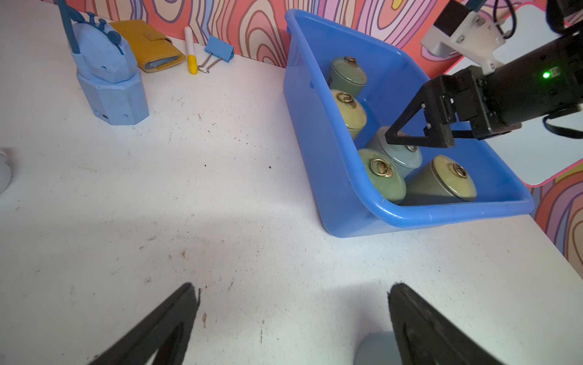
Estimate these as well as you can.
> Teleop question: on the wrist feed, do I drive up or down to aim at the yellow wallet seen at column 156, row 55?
up
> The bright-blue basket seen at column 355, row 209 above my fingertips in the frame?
yes
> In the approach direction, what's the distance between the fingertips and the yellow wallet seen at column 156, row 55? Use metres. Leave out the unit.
0.321
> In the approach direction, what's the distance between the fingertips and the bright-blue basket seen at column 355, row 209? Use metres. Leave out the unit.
0.115
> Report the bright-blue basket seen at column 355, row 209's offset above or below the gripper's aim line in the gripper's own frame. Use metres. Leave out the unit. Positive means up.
-0.035
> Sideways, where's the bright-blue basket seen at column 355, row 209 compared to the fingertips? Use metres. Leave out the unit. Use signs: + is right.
0.066
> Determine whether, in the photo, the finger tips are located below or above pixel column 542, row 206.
below
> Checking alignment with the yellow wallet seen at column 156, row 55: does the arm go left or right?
left
